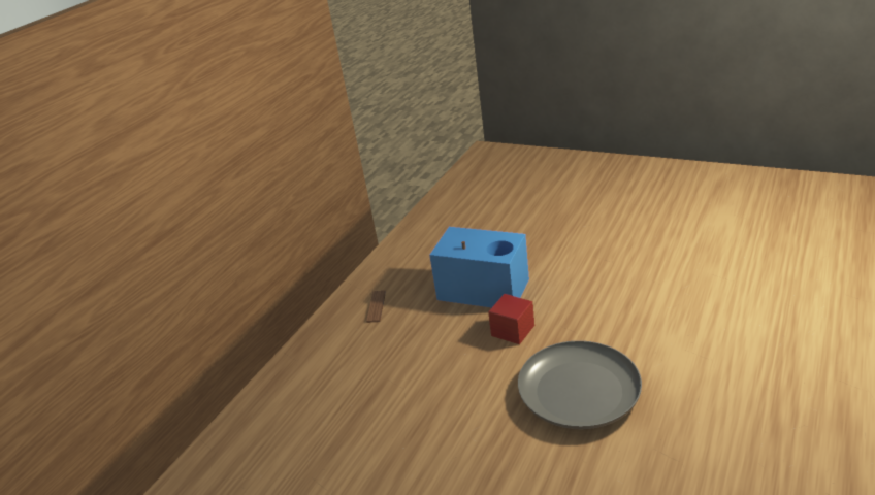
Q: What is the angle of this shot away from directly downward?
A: ~57 deg
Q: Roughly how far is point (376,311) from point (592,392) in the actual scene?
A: ~33.2 cm
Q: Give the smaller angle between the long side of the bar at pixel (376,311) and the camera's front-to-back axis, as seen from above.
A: ~8 deg
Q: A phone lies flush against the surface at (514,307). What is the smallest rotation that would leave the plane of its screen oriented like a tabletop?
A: ~0 deg
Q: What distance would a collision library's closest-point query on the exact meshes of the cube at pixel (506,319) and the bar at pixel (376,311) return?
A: ~16.1 cm
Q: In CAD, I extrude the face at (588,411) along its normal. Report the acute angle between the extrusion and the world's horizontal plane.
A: ~90 deg
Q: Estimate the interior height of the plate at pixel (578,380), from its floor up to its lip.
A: ~1.6 cm
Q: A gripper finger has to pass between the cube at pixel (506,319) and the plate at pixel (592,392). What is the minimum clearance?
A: ~4.1 cm
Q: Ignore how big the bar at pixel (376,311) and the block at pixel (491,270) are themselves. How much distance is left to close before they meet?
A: ~7.7 cm
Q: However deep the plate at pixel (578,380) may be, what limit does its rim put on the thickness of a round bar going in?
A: ~13.8 cm
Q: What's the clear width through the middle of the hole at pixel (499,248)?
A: ~3.7 cm
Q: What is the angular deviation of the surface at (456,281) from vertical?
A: ~0 deg
